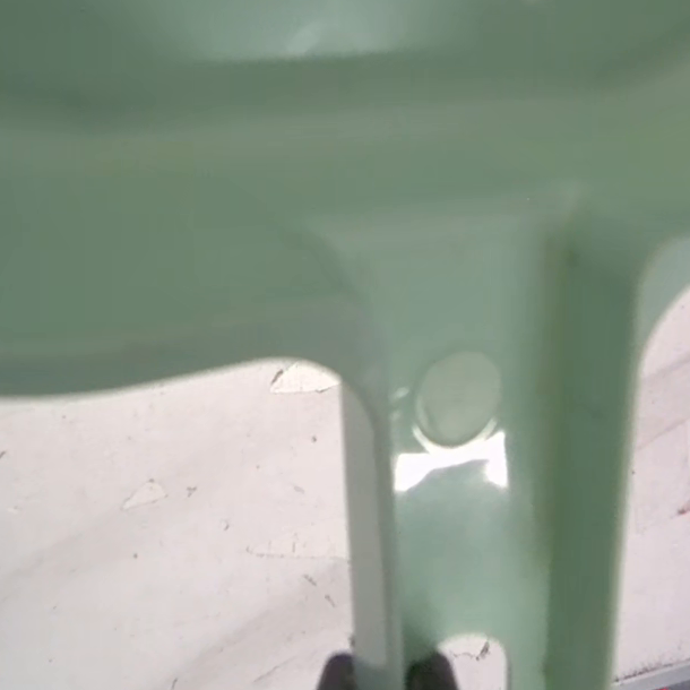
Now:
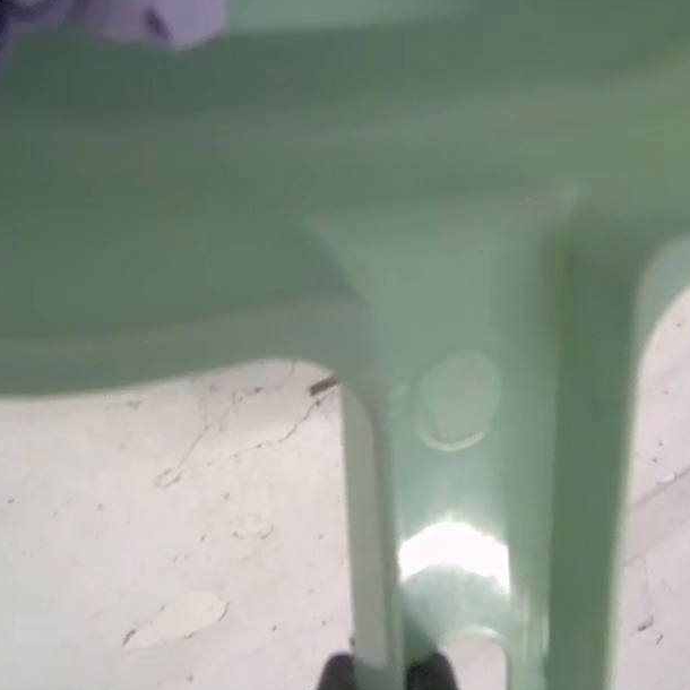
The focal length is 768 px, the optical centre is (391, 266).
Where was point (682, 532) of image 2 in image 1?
out of view
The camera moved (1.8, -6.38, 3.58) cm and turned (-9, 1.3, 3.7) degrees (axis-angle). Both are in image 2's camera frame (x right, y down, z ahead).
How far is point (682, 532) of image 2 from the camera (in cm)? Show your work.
In image 1: out of view, so can't triangulate
Estimated depth ≈ 18.7 cm
